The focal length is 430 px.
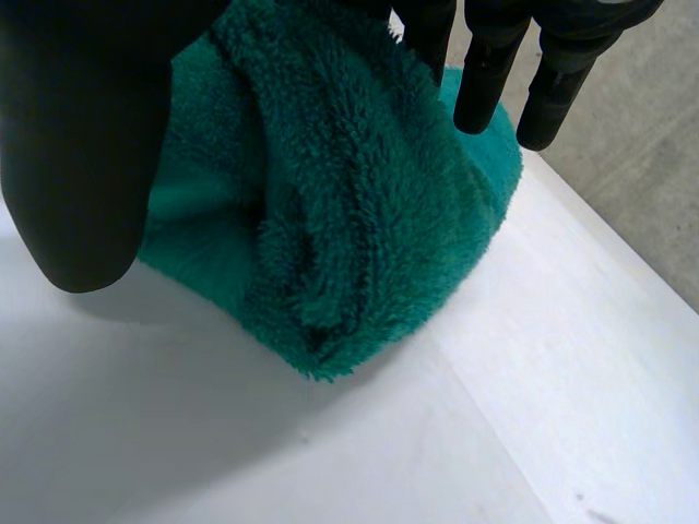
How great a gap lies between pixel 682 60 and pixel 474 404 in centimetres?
61.7

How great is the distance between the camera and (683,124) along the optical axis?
0.544 m

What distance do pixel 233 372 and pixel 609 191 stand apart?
64.0 cm

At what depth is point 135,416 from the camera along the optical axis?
0.107m

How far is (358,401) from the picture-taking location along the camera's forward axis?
0.137 metres

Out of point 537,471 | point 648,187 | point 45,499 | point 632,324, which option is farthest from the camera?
point 648,187

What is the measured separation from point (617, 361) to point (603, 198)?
428 millimetres

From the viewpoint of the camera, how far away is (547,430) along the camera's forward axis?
0.581ft

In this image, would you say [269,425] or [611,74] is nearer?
[269,425]

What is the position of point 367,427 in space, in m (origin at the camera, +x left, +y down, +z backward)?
(-0.007, 0.052, -0.132)

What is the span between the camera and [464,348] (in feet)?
0.603

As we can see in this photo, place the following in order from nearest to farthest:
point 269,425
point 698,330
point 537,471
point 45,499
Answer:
point 45,499 → point 269,425 → point 537,471 → point 698,330

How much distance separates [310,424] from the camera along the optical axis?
4.90 inches

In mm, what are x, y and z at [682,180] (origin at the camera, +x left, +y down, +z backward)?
(-432, -100, -547)

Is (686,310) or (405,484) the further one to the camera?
(686,310)

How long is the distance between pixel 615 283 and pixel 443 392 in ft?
1.008

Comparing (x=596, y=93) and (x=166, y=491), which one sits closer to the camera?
(x=166, y=491)

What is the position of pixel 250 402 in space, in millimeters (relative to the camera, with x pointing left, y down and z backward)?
(27, 41, -122)

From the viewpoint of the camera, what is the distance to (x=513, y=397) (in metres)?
0.180

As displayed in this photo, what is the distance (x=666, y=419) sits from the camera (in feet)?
0.809

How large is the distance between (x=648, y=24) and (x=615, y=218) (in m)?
0.258

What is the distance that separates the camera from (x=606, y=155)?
23.80 inches

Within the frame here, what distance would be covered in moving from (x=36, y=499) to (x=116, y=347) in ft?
0.123
